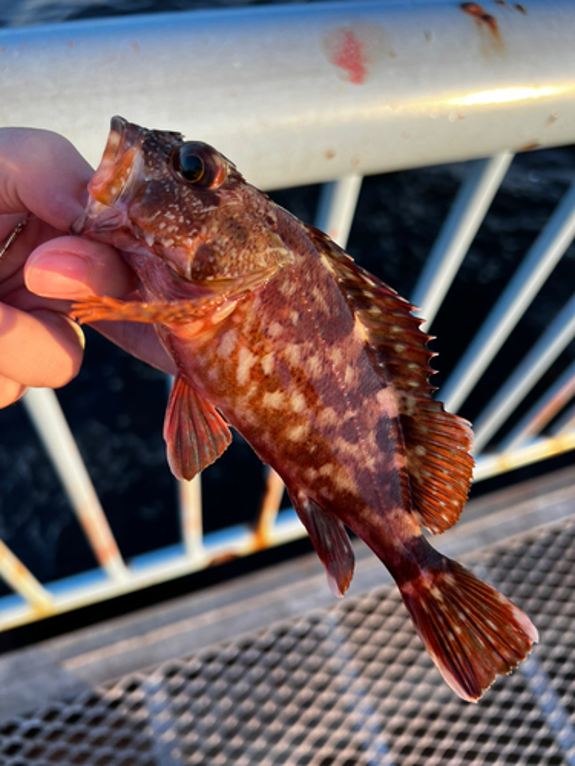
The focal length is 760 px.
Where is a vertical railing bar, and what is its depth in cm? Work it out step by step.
Location: (338, 232)
Edges: (261, 544), (347, 176)
Apparent size = √((347 − 261)² + (544 − 176)²) = 378 px
Real size ≈ 45.0 cm
Depth = focal length × real size / apparent size = 760 × 45.0 / 378 = 90.5 cm
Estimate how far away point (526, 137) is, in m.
0.84
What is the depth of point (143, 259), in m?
0.74
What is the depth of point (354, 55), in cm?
76.7
